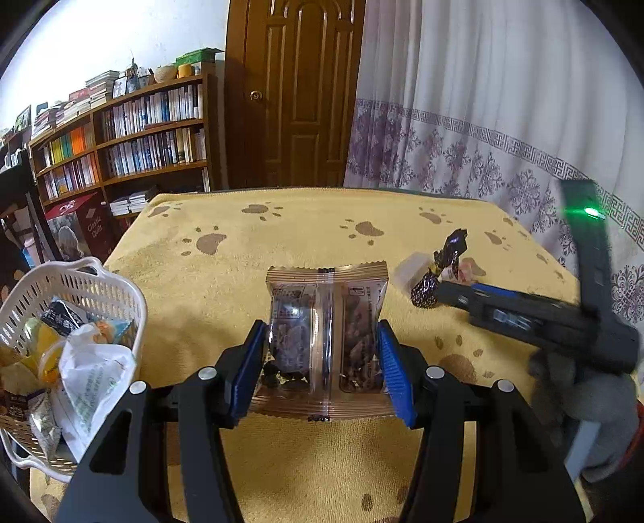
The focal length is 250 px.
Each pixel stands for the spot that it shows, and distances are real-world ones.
Input: Kindly provide the distance between the spot at pixel (210, 173) and the spot at pixel (321, 373).
Output: Approximately 147.2 centimeters.
Input: Of the two, the spot at pixel (289, 106) and the spot at pixel (205, 210), which is closest to the camera?
Output: Closer: the spot at pixel (205, 210)
Input: i need the depth for the spot at pixel (321, 373)
Output: Estimated at 9.8 centimeters.
Input: The spot at pixel (436, 106) is how far from the camera?
Output: Depth: 79.9 centimeters.
